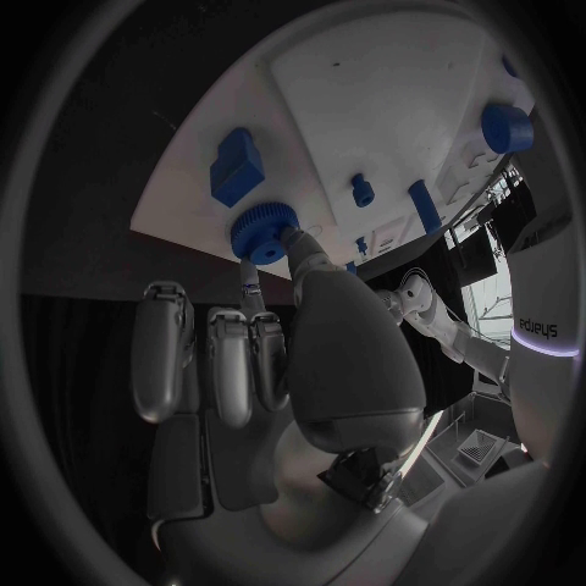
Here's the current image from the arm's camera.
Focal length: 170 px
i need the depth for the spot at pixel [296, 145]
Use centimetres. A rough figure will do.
8 cm
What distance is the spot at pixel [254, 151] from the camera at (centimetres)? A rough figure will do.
6 cm
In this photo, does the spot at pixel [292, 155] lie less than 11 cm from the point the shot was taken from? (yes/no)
yes
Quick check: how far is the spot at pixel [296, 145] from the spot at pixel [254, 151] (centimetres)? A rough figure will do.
3 cm
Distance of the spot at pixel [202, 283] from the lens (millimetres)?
212 mm
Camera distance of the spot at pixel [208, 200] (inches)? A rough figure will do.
4 in
